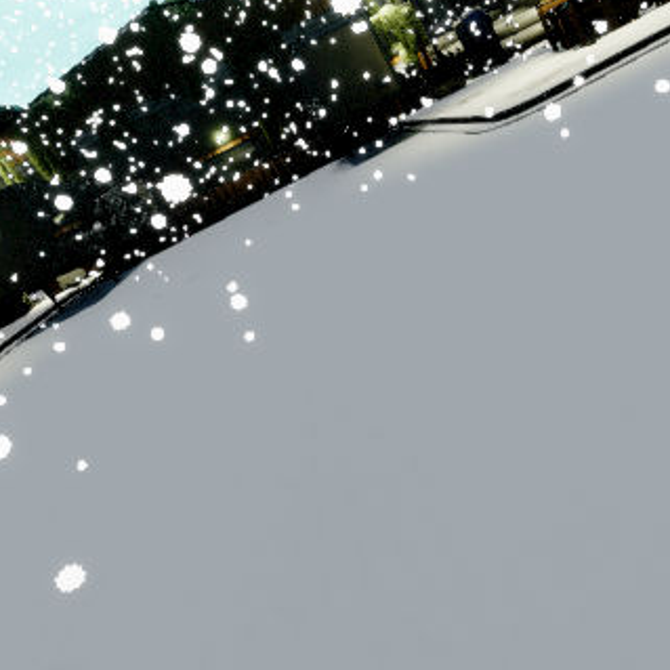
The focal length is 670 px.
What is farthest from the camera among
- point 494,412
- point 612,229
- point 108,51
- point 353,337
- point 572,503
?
point 108,51

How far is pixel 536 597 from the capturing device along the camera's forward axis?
264 centimetres

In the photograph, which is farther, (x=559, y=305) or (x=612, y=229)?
(x=612, y=229)

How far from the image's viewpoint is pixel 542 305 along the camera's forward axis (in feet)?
16.3

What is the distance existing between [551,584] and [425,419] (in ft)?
6.07

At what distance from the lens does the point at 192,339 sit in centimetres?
1056

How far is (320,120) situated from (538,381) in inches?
1049

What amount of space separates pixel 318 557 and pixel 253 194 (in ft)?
116

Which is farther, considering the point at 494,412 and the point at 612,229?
the point at 612,229

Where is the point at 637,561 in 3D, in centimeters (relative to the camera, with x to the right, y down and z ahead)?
(117, 87, 249)

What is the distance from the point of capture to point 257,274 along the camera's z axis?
12883 millimetres

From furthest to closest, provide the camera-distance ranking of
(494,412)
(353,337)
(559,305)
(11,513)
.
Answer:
(11,513) > (353,337) > (559,305) > (494,412)

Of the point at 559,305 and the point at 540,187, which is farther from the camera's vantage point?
the point at 540,187

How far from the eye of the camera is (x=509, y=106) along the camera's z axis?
1440 centimetres

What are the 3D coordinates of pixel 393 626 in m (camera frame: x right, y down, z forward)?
(0.27, 1.24, 2.97)

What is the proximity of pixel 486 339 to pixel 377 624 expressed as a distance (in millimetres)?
2474

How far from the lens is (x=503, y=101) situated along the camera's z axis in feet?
52.3

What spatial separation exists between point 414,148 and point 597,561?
17.4m

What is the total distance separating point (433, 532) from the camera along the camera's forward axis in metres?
3.37

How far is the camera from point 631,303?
425 centimetres

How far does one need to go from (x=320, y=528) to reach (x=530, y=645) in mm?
1716

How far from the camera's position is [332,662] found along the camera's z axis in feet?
9.87

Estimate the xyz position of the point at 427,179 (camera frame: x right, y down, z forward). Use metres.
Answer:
(1.85, -3.06, 12.89)
